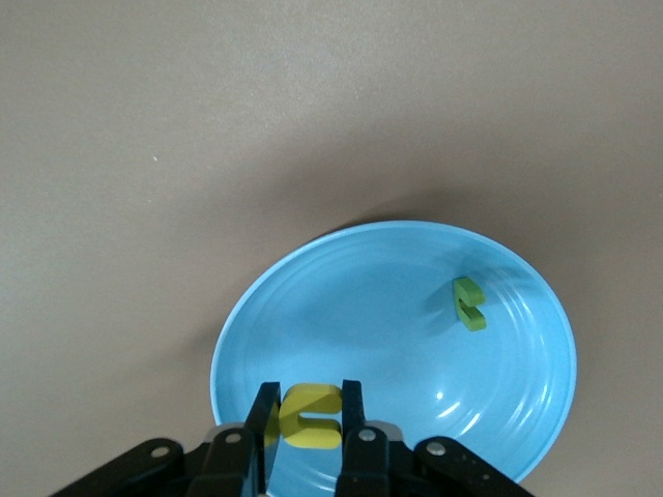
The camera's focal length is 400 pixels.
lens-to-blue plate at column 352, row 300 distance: 22.0cm
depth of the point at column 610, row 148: 20.3cm
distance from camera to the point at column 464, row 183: 20.8cm
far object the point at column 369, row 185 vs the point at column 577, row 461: the point at column 577, row 461
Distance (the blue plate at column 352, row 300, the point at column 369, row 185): 6.3cm
